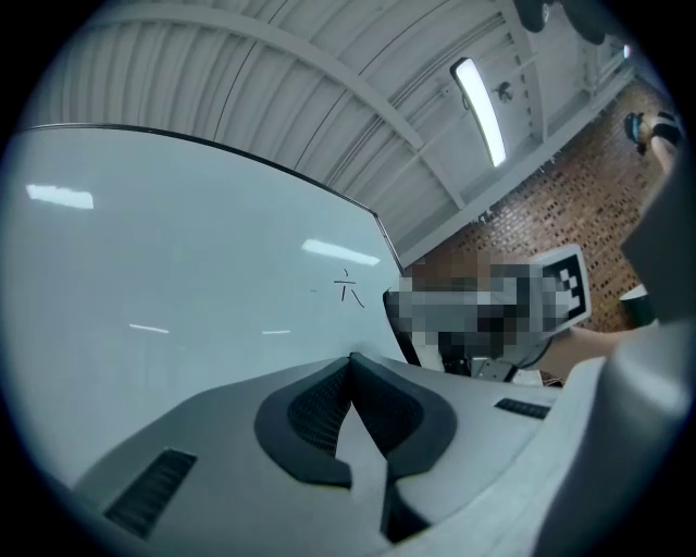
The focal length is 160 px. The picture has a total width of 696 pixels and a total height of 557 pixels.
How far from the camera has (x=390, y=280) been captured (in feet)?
1.040

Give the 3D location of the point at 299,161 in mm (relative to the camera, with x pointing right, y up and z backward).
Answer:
(-405, 968, -1186)

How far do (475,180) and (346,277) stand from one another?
247.9 centimetres

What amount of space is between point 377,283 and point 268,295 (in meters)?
0.186

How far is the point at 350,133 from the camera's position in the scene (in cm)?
106.3

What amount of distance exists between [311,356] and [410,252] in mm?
2549

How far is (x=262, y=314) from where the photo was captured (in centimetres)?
13.7

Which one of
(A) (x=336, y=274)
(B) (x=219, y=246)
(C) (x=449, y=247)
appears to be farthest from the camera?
(C) (x=449, y=247)

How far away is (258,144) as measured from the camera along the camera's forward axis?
3.142 feet

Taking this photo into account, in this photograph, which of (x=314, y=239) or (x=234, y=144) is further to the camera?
(x=234, y=144)

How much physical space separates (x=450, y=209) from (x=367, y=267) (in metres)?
2.379

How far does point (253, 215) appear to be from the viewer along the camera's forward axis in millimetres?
182

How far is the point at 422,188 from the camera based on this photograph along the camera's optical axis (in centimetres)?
168.0

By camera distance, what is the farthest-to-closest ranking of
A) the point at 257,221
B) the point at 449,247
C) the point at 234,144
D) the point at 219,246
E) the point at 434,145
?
the point at 449,247 → the point at 434,145 → the point at 234,144 → the point at 257,221 → the point at 219,246

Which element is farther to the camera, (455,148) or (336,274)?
(455,148)

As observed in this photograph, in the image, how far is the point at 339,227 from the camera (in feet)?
0.965

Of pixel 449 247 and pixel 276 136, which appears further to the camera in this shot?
pixel 449 247

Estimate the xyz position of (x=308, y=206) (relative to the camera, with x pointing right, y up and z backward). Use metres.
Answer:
(-0.068, 0.121, -0.265)

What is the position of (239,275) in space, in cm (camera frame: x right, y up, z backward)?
(-10.2, 0.1, -13.9)

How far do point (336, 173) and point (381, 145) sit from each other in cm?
47.1

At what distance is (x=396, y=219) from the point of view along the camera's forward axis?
2.057 m

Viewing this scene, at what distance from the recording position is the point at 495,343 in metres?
0.113

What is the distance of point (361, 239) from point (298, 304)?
0.671 ft
